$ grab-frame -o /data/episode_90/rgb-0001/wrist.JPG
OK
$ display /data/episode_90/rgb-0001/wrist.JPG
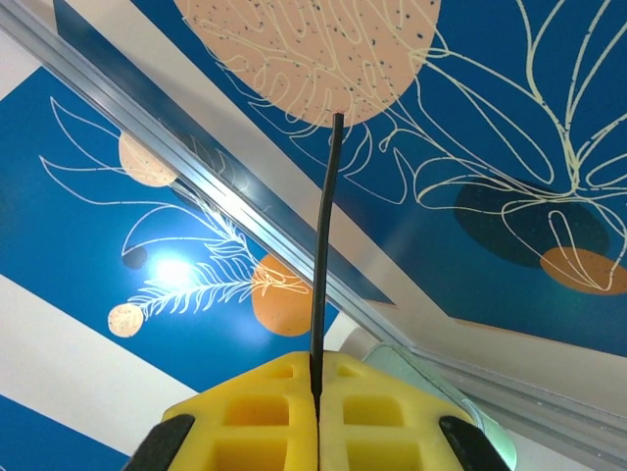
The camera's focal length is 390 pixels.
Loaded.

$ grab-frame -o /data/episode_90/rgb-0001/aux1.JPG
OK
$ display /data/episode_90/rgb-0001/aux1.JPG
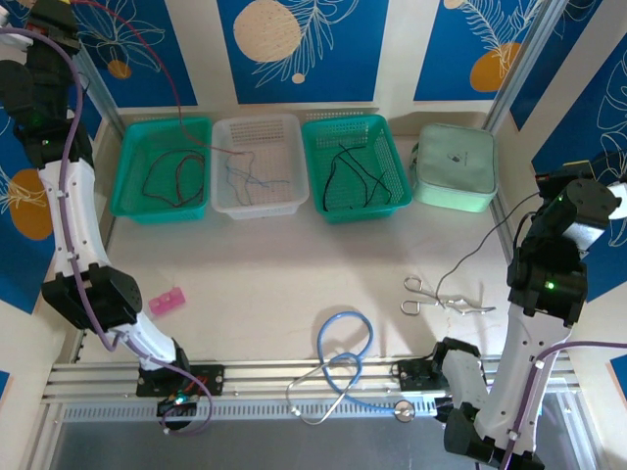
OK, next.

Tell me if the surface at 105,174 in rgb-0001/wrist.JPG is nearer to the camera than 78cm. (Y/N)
Y
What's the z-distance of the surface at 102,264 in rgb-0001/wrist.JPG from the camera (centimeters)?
approx. 56.1cm
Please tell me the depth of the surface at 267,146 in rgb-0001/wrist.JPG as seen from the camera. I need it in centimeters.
approx. 43.6cm
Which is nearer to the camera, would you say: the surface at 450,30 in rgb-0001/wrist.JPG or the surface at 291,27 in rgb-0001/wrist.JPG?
the surface at 450,30 in rgb-0001/wrist.JPG
